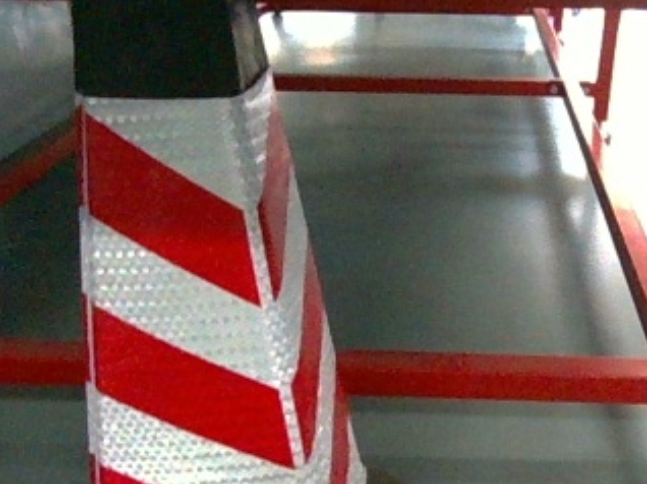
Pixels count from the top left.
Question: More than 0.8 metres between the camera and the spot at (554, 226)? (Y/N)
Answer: Y.

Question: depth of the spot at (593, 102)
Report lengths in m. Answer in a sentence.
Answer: The range from the camera to the spot at (593, 102) is 2.037 metres.

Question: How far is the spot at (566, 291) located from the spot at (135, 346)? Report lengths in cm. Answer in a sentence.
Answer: As the crow flies, the spot at (566, 291) to the spot at (135, 346) is 90.5 centimetres.

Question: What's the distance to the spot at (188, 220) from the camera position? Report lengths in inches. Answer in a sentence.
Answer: The camera sees the spot at (188, 220) at a depth of 21.6 inches.

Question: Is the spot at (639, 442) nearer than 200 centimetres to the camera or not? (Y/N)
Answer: Y.

